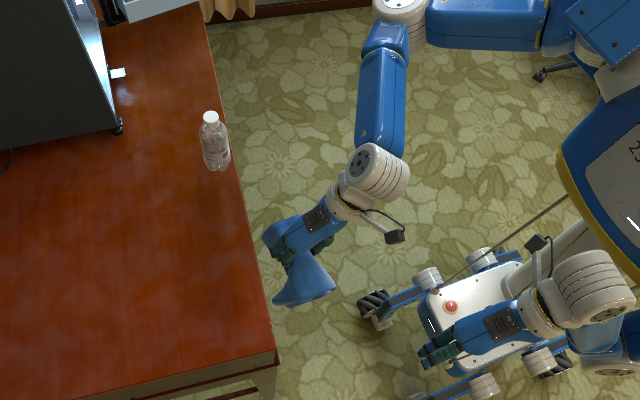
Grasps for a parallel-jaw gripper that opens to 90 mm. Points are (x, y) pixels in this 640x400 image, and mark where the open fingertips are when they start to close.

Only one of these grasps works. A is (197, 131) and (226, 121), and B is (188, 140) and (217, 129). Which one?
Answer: A

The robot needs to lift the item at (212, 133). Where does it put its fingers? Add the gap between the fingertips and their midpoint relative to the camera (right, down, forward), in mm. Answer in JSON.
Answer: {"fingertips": [[197, 130], [228, 129]], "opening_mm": 62, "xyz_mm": [-220, -144, 1027]}

